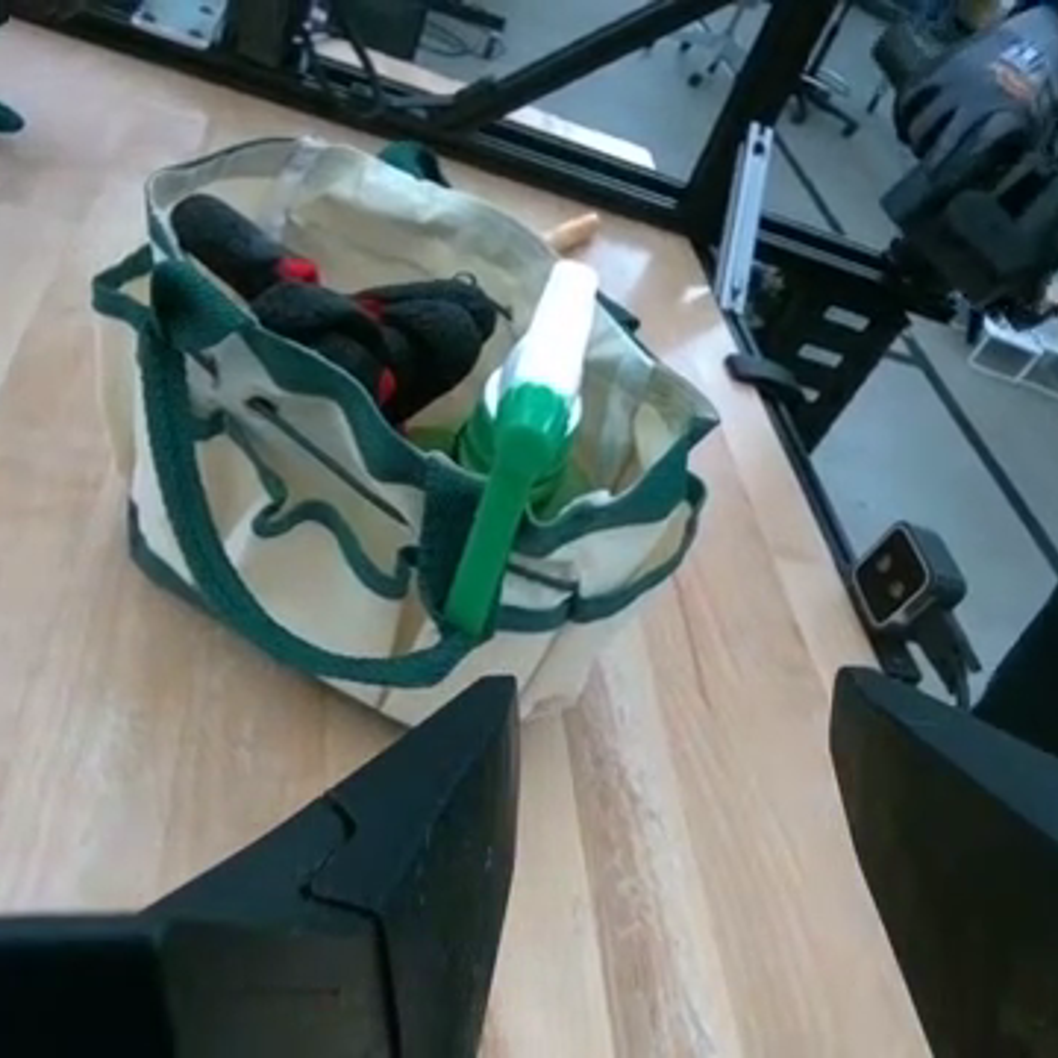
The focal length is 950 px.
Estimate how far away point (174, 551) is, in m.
0.335
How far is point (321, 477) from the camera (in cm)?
26.4
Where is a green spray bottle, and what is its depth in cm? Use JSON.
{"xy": [518, 436], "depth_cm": 20.5}
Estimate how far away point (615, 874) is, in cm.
34.2
